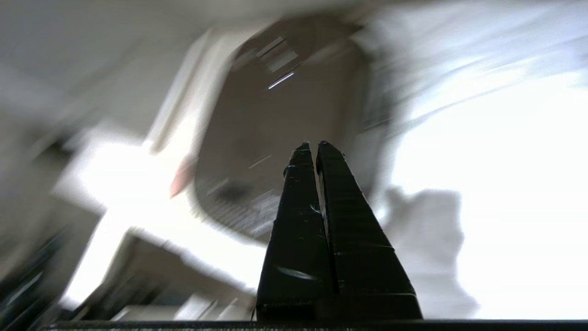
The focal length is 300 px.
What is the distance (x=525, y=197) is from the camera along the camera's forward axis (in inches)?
14.92

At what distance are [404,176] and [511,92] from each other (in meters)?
0.194

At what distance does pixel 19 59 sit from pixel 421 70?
2.506ft

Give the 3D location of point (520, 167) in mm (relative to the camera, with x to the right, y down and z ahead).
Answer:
(301, 0, 395)

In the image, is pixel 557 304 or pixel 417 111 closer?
pixel 557 304

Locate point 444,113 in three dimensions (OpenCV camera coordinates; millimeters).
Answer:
(235, -85, 467)

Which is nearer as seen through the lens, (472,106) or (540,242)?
(540,242)

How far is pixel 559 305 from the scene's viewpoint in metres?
0.331

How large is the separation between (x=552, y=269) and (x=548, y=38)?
12.66 inches

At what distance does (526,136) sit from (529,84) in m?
0.080

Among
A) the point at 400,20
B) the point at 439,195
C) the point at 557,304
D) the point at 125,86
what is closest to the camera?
the point at 557,304

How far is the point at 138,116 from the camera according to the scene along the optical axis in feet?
2.601

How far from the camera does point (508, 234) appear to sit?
0.373 metres

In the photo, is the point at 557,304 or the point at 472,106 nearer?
the point at 557,304

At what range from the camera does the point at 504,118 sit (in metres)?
0.426

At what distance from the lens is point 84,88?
0.680 meters

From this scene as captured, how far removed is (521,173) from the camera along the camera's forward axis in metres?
0.392

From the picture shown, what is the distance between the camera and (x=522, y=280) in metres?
0.353

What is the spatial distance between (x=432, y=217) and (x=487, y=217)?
67mm

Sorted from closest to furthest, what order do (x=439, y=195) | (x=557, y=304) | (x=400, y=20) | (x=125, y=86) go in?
1. (x=557, y=304)
2. (x=439, y=195)
3. (x=400, y=20)
4. (x=125, y=86)

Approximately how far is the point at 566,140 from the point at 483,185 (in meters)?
0.114

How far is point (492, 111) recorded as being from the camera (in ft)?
1.433

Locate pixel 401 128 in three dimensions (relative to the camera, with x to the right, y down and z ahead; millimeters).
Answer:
(175, -64, 490)
